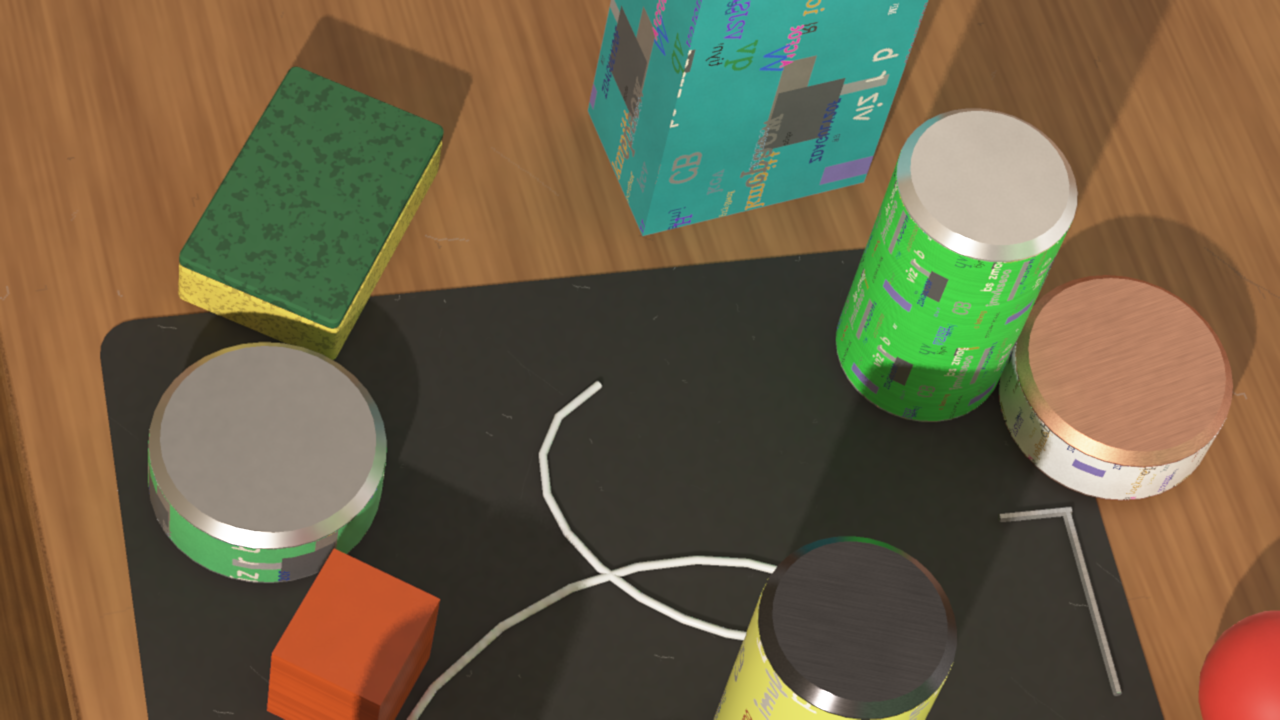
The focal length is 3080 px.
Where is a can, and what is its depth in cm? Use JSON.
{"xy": [1115, 387], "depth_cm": 116.6}
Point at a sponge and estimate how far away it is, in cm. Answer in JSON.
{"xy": [310, 212], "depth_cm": 116.3}
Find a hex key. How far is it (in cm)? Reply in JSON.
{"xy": [1084, 579], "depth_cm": 115.8}
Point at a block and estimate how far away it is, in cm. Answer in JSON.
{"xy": [352, 646], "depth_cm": 105.4}
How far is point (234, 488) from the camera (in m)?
1.092
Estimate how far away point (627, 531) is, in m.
1.145
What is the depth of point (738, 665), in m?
1.034
